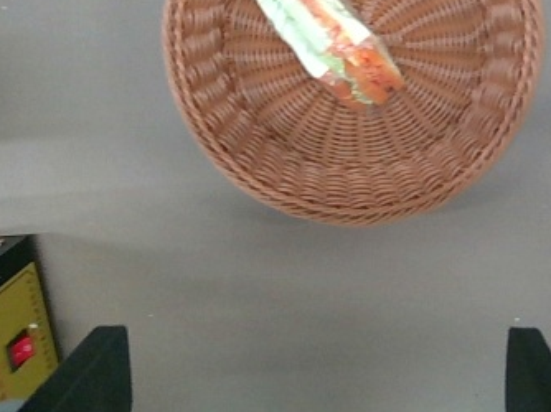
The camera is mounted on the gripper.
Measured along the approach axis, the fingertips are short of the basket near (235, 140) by 36.6 centimetres.
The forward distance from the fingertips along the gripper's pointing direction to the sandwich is 30.0 centimetres.
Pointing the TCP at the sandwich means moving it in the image up.
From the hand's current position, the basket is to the left.
